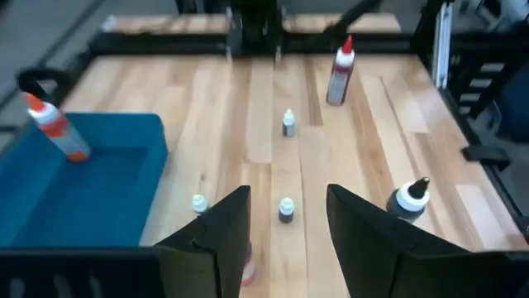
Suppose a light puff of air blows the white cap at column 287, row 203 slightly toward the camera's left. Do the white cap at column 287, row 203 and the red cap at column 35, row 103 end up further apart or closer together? Closer together
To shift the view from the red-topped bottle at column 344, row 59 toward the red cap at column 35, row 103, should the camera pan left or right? Left
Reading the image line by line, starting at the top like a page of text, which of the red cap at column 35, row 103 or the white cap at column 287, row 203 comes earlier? The red cap
